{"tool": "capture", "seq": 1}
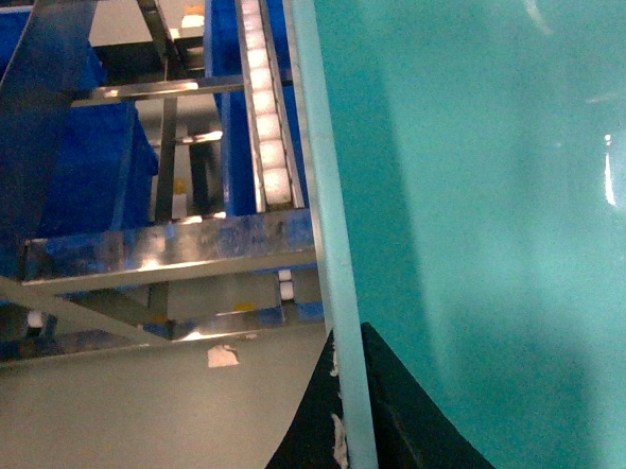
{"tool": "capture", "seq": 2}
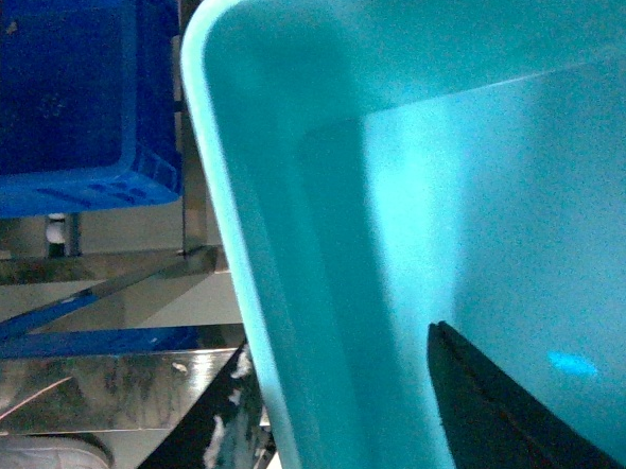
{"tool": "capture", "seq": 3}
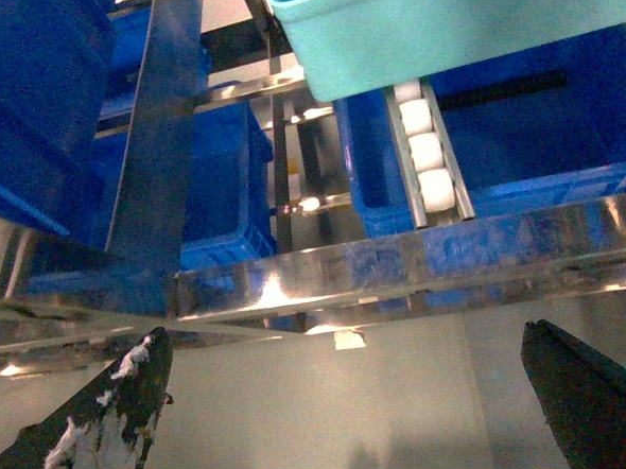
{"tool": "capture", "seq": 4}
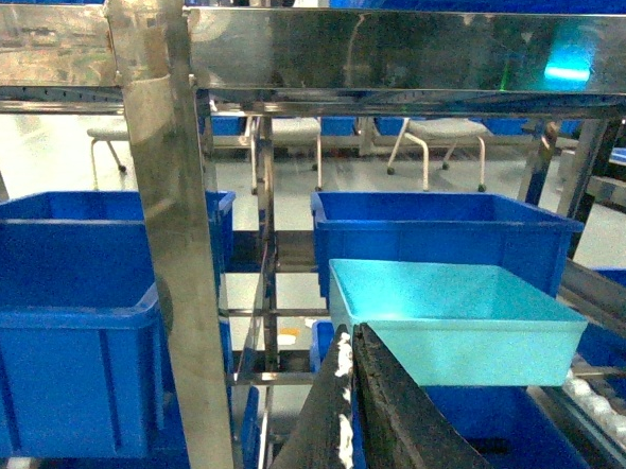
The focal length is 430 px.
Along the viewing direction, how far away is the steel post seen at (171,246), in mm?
Its depth is about 251 mm.
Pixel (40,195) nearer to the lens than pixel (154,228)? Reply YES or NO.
NO.
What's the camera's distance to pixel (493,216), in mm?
Somewhere near 1083 mm.
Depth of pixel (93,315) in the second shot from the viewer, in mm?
The depth is 303 mm.
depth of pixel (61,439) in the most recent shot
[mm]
That's 418 mm.
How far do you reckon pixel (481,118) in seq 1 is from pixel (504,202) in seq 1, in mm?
The distance is about 35 mm.
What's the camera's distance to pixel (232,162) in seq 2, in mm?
81 mm from the camera.
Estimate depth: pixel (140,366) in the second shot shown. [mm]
The camera is 187 mm from pixel (140,366) in the second shot shown.
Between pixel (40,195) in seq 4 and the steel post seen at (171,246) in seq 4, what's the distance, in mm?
937 mm or so.
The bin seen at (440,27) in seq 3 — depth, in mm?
Estimated at 294 mm.
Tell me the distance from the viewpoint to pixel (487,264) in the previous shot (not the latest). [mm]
274 mm, roughly.
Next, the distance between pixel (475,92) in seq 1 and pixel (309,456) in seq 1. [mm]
Somewhere around 158 mm.
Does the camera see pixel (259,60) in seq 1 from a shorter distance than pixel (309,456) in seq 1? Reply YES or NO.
NO.
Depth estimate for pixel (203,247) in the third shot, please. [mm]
I'd say 658 mm.
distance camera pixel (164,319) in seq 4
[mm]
Somewhere near 277 mm.
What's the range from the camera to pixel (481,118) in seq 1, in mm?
Roughly 171 mm.
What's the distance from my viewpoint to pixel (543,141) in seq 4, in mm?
988 mm or so.
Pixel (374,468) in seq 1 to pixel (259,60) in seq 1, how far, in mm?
My estimate is 498 mm.
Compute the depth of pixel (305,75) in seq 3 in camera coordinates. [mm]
Somewhere near 319 mm.
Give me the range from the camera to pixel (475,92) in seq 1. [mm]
Approximately 174 mm.
